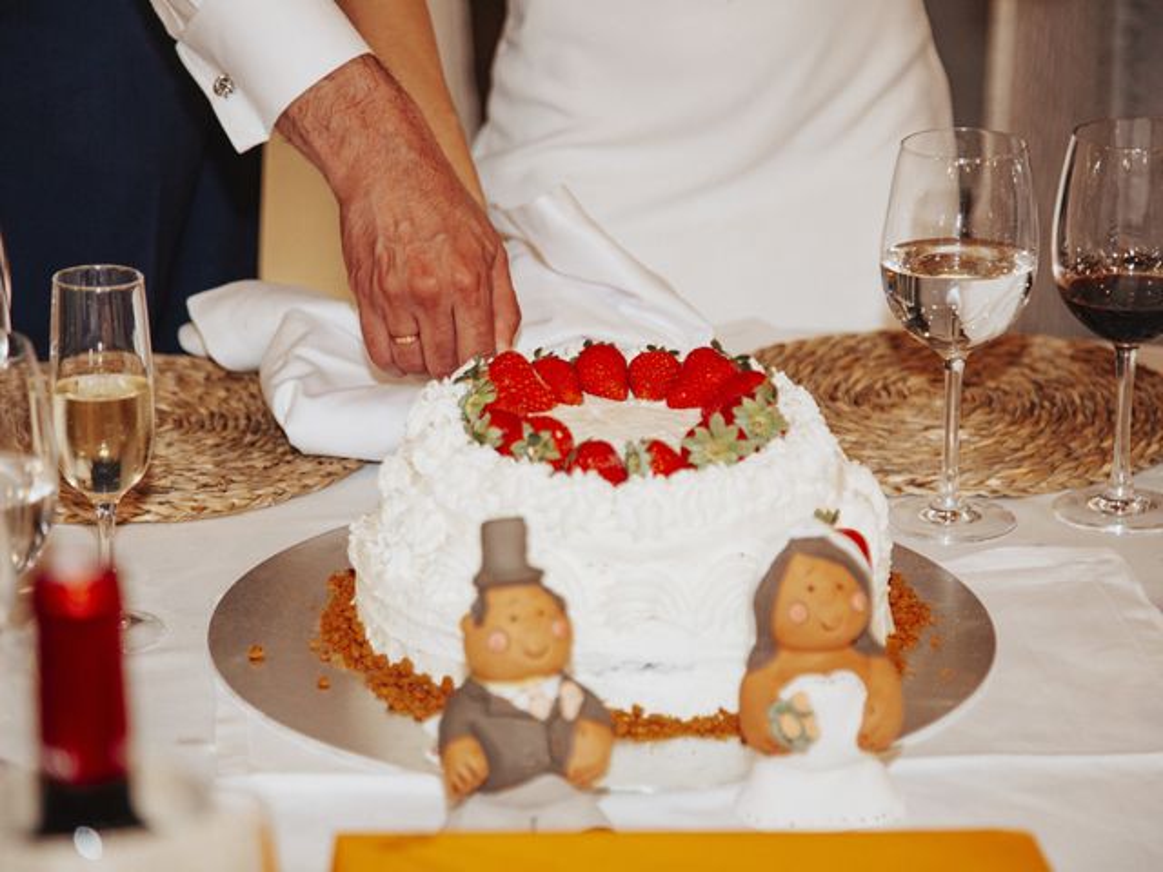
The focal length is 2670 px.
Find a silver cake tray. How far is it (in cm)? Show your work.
Location: (411, 745)
Endpoints: (215, 663), (984, 680)
Size in the image = √((984 − 215)² + (680 − 663)²) = 769 px
Real size ≈ 36.0 cm
Depth = focal length × real size ÷ size in the image = 2670 × 36.0 ÷ 769 = 125.0 cm
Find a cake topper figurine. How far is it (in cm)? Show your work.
Location: (520, 703)
Endpoints: (506, 518), (531, 827)
Size in the image = √((531 − 506)² + (827 − 518)²) = 310 px
Real size ≈ 12.1 cm
Depth = focal length × real size ÷ size in the image = 2670 × 12.1 ÷ 310 = 104.2 cm
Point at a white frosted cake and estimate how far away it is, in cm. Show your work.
Location: (609, 538)
Endpoints: (351, 545), (889, 538)
Size in the image = √((889 − 351)² + (545 − 538)²) = 538 px
Real size ≈ 24.6 cm
Depth = focal length × real size ÷ size in the image = 2670 × 24.6 ÷ 538 = 122.1 cm
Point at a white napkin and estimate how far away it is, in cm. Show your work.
Location: (375, 400)
Endpoints: (186, 349), (658, 277)
Size in the image = √((658 − 186)² + (349 − 277)²) = 477 px
Real size ≈ 29.5 cm
Depth = focal length × real size ÷ size in the image = 2670 × 29.5 ÷ 477 = 165.1 cm
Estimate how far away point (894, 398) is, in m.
1.642
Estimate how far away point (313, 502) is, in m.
1.506
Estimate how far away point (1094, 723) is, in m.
1.210
